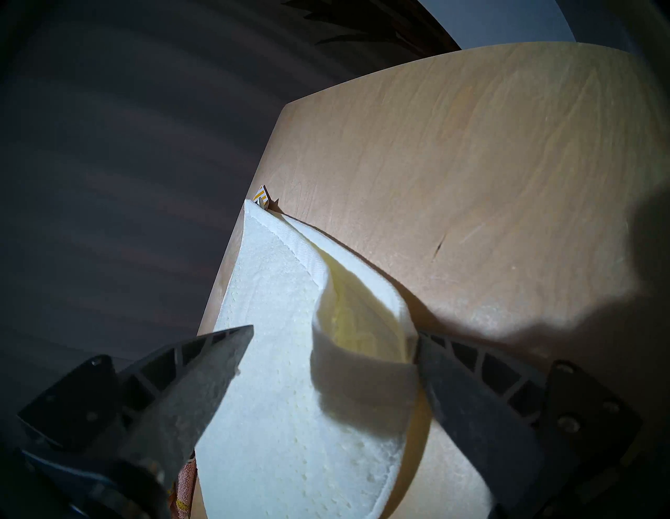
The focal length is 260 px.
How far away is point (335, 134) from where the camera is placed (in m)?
0.234

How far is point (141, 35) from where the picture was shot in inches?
22.54

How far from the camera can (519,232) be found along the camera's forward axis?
0.090 meters

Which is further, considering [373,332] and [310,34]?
[310,34]

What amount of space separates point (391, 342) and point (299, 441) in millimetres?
95

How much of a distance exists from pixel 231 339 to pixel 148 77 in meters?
0.954

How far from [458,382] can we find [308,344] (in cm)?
10.8

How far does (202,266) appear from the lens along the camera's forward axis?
976 mm

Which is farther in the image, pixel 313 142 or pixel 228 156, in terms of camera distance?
pixel 228 156

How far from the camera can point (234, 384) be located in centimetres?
25.0

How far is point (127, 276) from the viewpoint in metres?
0.859

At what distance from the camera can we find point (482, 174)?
0.356ft

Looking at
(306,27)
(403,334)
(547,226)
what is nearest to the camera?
(547,226)

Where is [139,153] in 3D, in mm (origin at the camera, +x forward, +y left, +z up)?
(725, 613, 331)

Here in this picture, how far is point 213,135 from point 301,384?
88.8cm

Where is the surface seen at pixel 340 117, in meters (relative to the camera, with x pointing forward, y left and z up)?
(0.235, -0.009, 0.134)

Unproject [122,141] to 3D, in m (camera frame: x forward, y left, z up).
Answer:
(0.686, 0.654, 0.365)

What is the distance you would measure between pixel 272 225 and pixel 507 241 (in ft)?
0.720

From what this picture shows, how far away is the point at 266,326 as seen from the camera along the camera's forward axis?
0.732ft

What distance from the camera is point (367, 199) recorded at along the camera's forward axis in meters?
0.170

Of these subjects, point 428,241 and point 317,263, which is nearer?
point 428,241

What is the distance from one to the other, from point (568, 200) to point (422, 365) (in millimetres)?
82

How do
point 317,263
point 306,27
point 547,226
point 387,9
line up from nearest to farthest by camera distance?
1. point 547,226
2. point 317,263
3. point 387,9
4. point 306,27
